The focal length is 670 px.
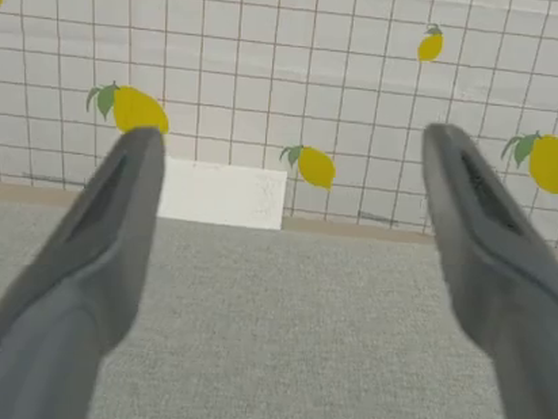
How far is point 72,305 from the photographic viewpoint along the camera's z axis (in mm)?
83

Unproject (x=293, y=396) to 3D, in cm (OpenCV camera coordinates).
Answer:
(0.6, 8.4, 32.1)

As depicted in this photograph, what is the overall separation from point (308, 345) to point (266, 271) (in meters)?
0.070

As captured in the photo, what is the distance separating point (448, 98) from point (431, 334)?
59.5 centimetres

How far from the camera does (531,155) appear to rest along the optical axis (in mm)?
936

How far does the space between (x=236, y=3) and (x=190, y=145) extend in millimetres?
225

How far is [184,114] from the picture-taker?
93.6 cm

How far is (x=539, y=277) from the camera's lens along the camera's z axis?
81 mm

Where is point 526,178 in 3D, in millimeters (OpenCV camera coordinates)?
(351, -46, 953)

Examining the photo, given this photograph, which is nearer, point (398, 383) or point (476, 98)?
point (398, 383)

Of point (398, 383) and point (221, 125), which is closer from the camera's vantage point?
point (398, 383)

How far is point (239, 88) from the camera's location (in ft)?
2.985

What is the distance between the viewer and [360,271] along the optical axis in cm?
41.9

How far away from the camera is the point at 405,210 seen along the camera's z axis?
0.994 meters

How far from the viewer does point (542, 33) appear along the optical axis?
2.773ft

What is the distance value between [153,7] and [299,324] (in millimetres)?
615

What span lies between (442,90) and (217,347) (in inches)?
25.48

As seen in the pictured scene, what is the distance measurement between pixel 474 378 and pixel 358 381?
5.8 centimetres

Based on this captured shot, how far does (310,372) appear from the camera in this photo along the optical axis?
0.336 metres

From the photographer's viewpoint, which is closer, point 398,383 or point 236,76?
point 398,383

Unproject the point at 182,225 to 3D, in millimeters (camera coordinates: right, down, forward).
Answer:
(-66, 10, 453)
